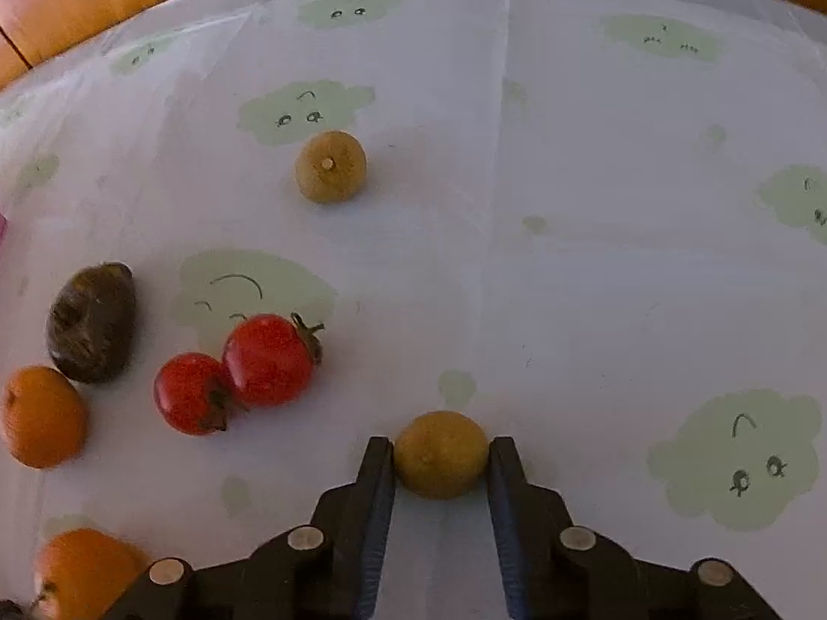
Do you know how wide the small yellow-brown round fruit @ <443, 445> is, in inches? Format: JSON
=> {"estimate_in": 0.9}
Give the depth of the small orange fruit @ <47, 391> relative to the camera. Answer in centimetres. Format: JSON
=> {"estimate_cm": 12.0}
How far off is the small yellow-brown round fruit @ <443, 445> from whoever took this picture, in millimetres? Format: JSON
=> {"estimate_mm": 110}
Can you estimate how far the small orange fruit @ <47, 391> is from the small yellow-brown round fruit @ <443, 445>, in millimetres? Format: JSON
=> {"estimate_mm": 142}
